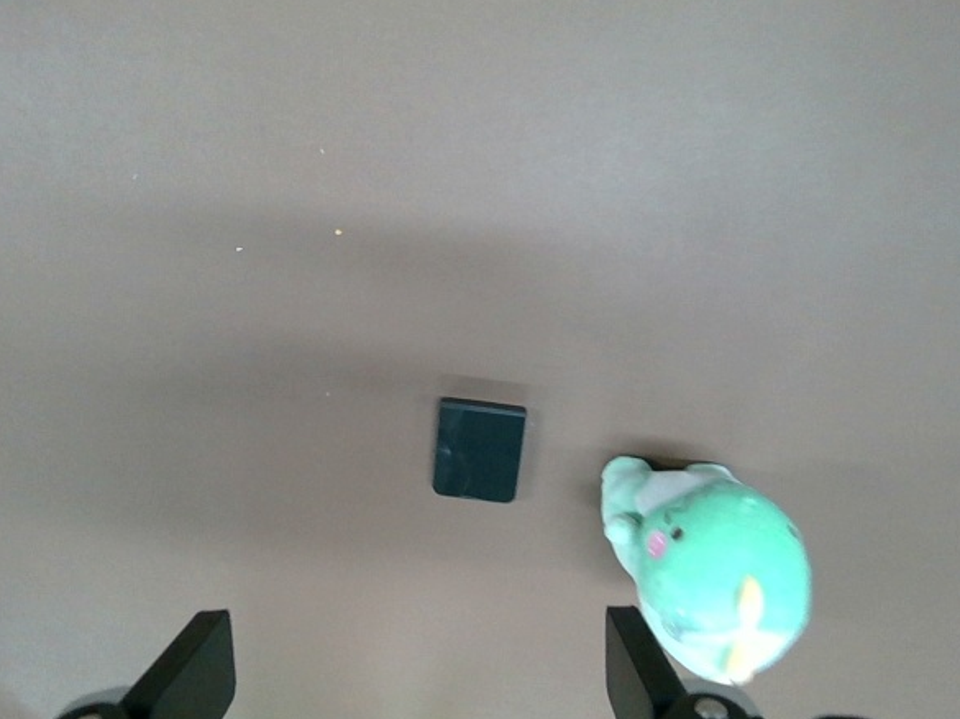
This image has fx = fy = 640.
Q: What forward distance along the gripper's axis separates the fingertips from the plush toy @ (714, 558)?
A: about 0.191 m
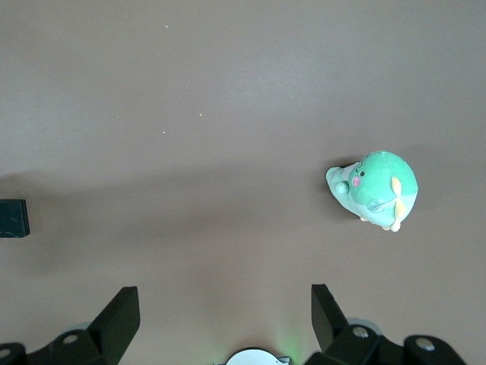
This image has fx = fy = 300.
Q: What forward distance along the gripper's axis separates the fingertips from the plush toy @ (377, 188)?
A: about 0.292 m
